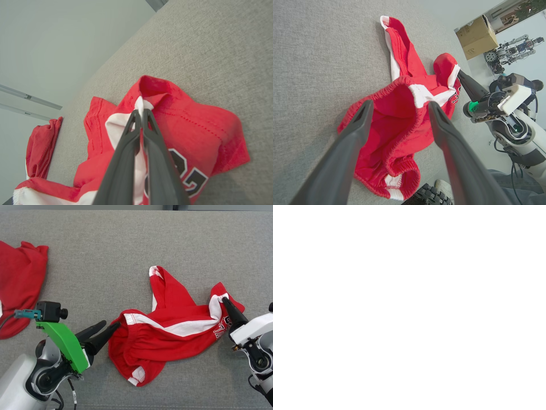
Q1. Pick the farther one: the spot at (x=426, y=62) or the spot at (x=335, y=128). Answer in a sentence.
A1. Seen from the camera, of the spot at (x=426, y=62) and the spot at (x=335, y=128) the further one is the spot at (x=426, y=62).

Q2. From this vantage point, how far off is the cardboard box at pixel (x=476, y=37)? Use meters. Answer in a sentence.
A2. In camera coordinates, the cardboard box at pixel (x=476, y=37) has a depth of 1.077m.

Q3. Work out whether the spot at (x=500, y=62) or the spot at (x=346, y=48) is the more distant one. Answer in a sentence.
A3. Between the spot at (x=500, y=62) and the spot at (x=346, y=48), the more distant from the lens is the spot at (x=500, y=62).

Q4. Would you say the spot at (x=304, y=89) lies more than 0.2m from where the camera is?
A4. Nope

